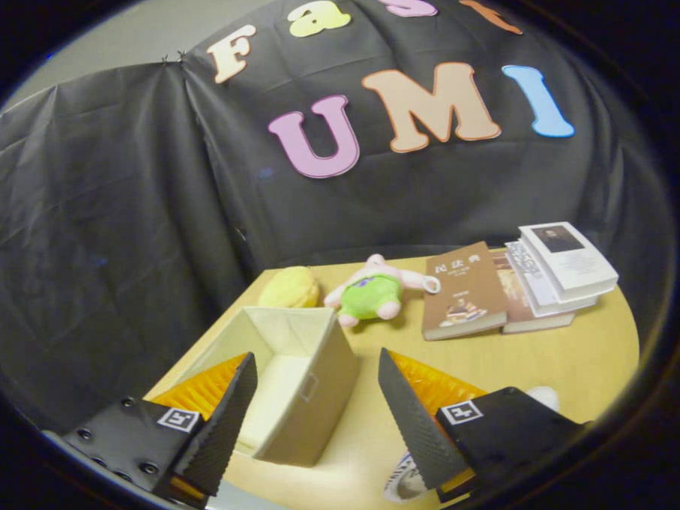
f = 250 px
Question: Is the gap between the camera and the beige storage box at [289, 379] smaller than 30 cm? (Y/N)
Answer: N

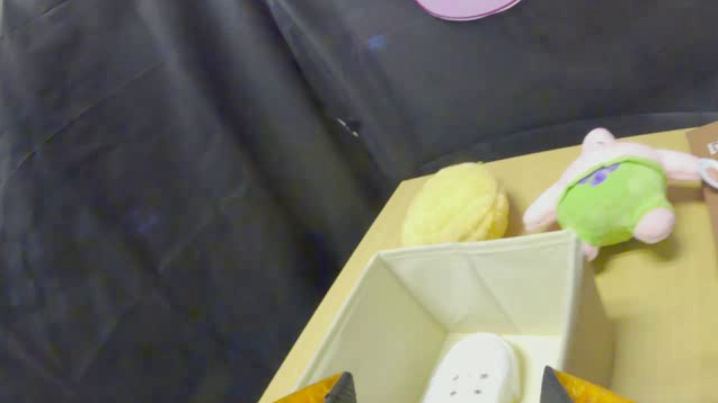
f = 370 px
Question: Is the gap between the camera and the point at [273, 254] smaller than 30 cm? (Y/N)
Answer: N

